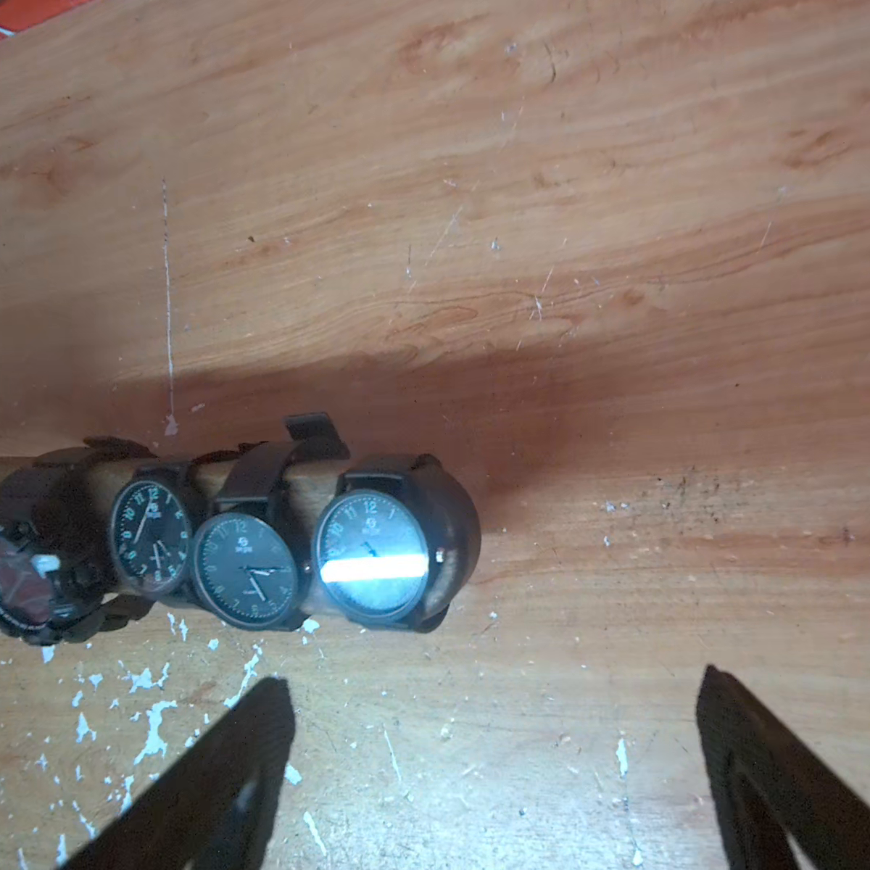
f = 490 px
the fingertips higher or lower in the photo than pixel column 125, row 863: Higher
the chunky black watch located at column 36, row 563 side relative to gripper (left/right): Left
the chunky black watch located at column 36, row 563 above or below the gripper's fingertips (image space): Above
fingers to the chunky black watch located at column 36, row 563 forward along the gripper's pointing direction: 68mm
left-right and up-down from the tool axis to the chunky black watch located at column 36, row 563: Left by 162mm, then down by 29mm
